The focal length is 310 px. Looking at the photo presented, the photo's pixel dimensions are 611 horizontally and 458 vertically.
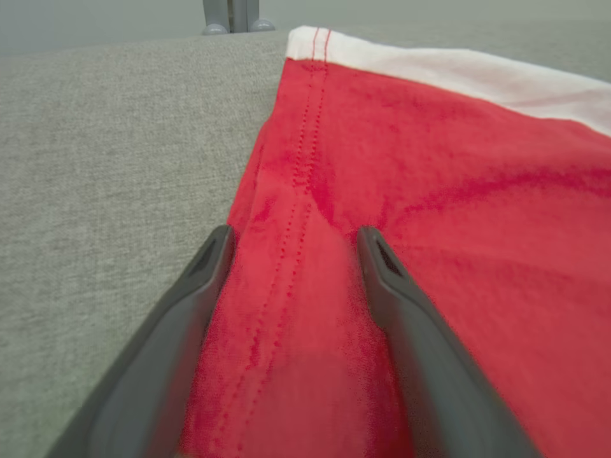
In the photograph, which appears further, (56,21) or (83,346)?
(56,21)

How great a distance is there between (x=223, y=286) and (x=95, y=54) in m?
0.15

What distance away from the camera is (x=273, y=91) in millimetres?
139

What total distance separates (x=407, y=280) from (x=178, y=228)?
6.9 cm

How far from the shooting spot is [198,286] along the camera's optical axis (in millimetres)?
77

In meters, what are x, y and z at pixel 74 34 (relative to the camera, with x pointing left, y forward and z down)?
(0.298, 0.363, -0.252)

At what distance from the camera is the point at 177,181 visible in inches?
4.14

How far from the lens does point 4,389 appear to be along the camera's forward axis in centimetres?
6.8

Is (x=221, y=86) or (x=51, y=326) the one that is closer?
(x=51, y=326)

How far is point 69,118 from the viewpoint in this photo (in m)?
0.12

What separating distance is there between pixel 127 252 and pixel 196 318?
0.115ft

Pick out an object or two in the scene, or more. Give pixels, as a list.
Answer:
- red cloth [484, 222]

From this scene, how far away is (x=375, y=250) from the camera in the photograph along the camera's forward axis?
93 mm

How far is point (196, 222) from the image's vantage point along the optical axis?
0.10 metres

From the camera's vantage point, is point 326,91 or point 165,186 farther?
point 326,91

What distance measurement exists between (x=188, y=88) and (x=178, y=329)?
0.11 m

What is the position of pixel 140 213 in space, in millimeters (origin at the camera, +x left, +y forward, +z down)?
(53, 97, -5)

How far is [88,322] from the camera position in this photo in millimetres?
79
